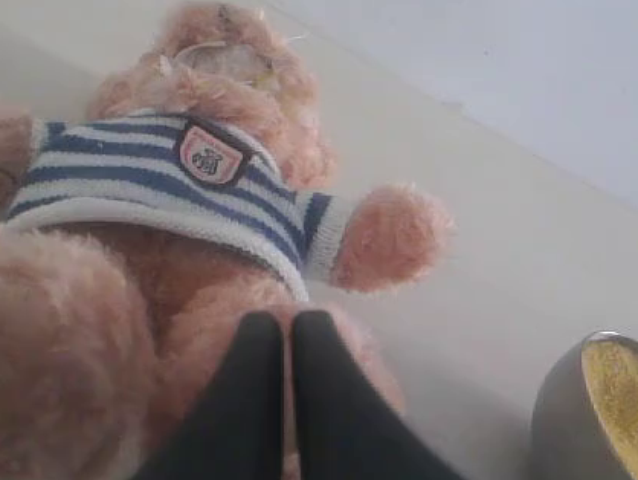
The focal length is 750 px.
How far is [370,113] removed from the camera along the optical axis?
0.610m

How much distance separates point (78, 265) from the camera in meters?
0.178

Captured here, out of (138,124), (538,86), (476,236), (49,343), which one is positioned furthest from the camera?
(538,86)

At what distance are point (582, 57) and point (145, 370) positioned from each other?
59.1 cm

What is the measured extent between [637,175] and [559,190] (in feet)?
0.333

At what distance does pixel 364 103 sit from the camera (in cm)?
61.9

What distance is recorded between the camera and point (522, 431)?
0.455 meters

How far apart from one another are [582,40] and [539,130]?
9.9cm

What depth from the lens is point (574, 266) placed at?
0.637 meters

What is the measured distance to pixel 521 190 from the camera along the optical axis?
2.221ft

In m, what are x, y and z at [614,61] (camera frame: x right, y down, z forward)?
(0.265, -0.160, 0.680)

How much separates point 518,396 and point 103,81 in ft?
1.034

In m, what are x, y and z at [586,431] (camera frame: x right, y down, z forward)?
(0.125, 0.088, 0.370)

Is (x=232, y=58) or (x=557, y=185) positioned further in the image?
(x=557, y=185)

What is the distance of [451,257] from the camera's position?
53.8 cm

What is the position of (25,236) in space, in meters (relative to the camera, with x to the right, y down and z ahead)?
(-0.072, -0.001, 0.183)

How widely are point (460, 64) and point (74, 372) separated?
0.577m

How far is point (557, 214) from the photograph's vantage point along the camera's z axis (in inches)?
27.01

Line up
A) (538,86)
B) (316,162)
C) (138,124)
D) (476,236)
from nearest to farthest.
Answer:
(138,124) → (316,162) → (476,236) → (538,86)

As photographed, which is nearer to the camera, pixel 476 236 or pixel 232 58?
pixel 232 58

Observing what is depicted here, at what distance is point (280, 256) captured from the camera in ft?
0.967

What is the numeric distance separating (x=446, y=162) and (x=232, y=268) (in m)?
0.384

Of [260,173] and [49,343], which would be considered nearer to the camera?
[49,343]
